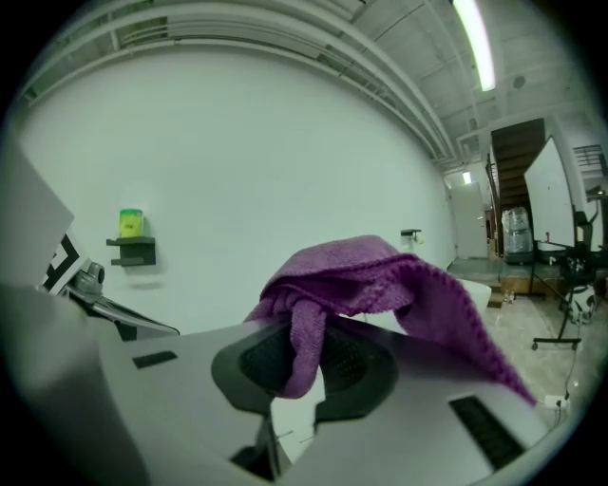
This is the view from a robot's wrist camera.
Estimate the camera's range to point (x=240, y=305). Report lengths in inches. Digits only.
21.0
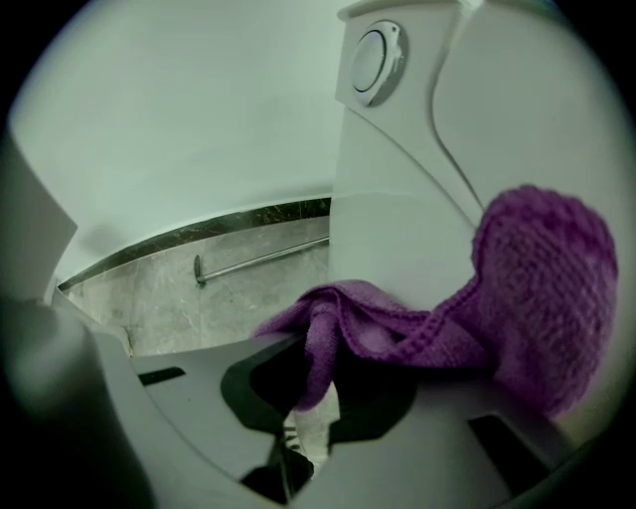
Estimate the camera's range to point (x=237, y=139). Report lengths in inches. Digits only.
11.0
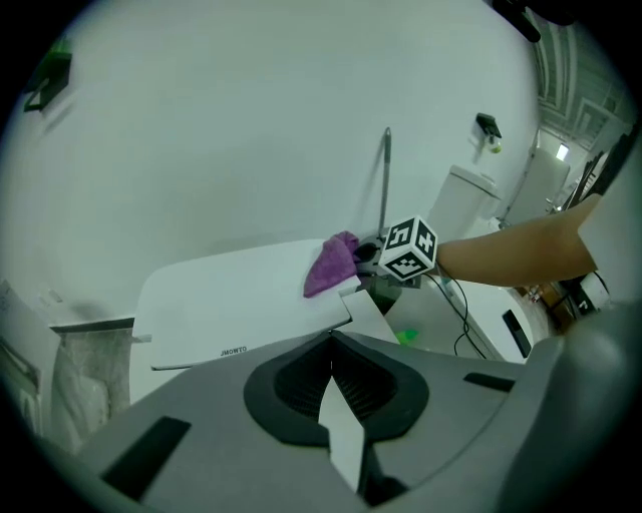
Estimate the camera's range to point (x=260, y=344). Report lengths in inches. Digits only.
6.9
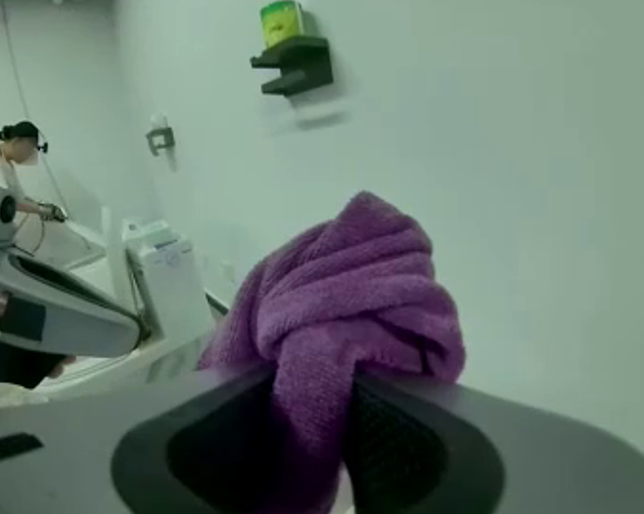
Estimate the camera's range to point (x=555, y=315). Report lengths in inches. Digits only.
17.4
